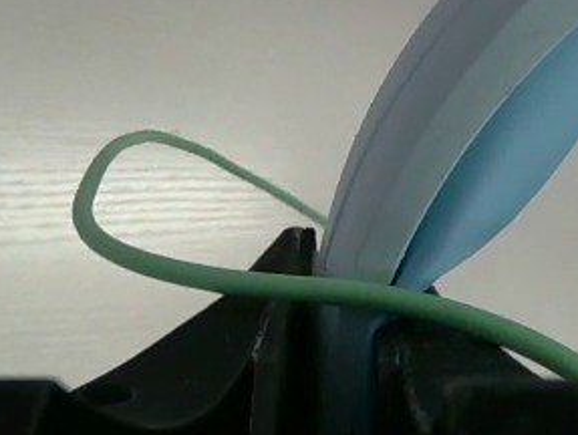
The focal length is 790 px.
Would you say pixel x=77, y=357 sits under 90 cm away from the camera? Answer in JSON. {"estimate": true}
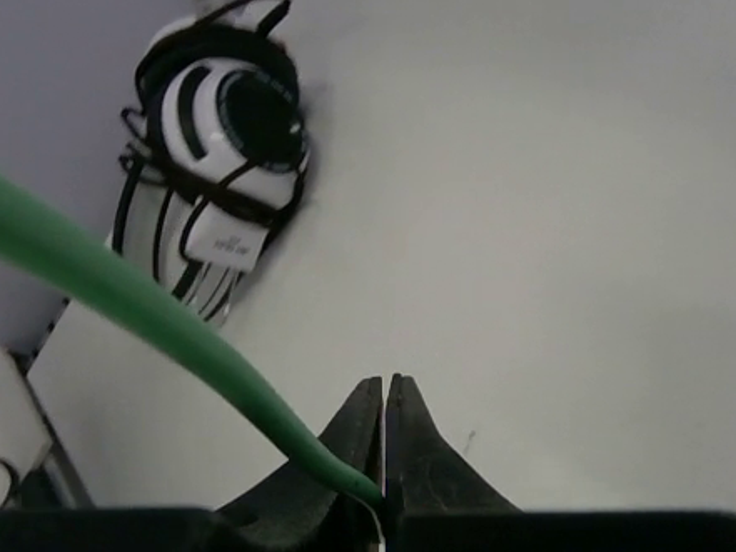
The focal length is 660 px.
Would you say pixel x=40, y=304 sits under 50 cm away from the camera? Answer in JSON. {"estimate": false}
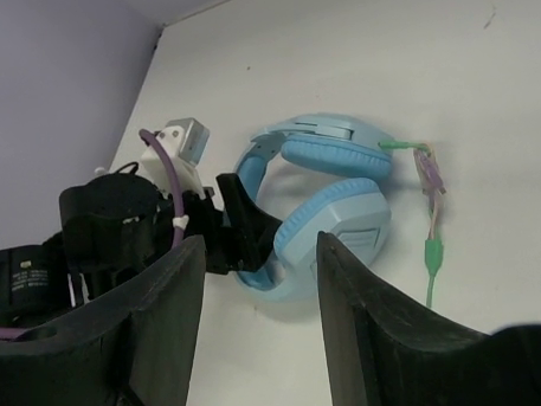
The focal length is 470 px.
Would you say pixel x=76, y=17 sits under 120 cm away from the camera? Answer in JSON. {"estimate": true}
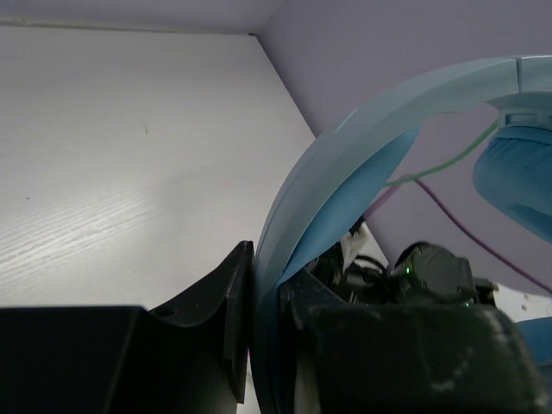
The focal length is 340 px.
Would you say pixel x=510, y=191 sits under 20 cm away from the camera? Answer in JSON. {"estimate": true}
